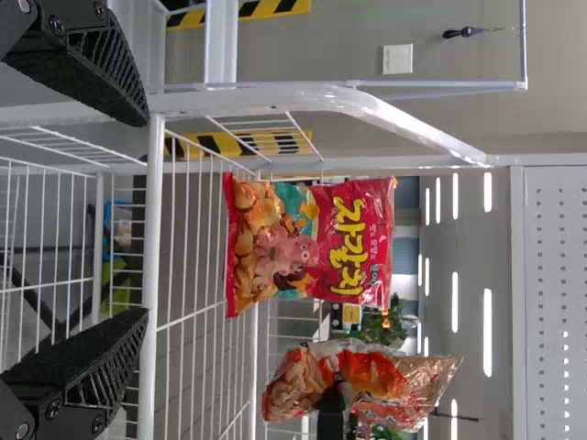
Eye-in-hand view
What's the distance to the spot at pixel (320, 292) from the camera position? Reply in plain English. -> The camera is 45.4 centimeters from the spot at pixel (320, 292).
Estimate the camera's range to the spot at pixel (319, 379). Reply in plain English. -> Its depth is about 37.8 centimeters.
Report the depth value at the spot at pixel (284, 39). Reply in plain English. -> Estimated at 163.0 centimeters.
